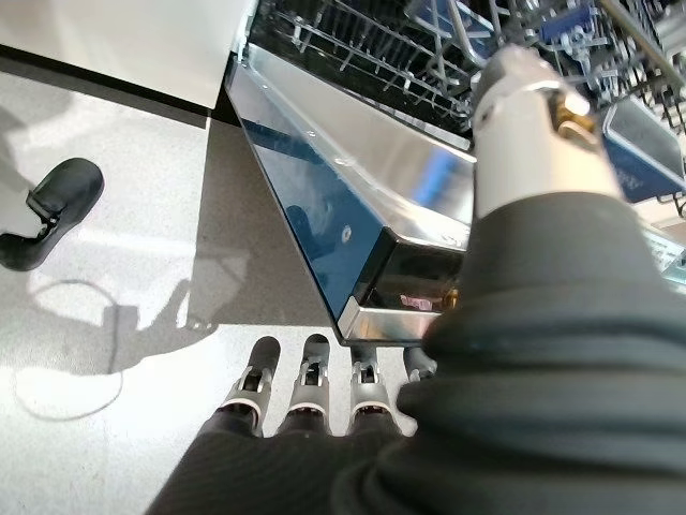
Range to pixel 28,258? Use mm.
about 400 mm
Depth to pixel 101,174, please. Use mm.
about 453 mm
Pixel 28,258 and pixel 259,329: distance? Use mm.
about 307 mm
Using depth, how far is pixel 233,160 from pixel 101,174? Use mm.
about 187 mm
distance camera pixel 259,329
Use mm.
about 537 mm
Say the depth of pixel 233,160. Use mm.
about 556 mm
